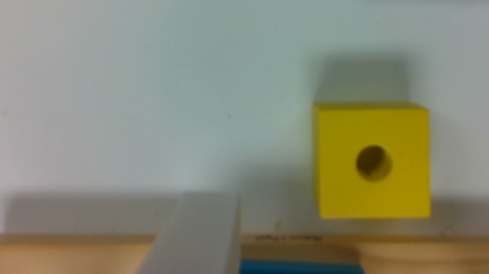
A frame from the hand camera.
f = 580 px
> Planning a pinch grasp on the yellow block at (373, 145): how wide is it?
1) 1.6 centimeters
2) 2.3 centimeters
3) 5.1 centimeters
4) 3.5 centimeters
3) 5.1 centimeters
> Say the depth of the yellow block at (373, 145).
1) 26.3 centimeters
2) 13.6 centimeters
1) 26.3 centimeters
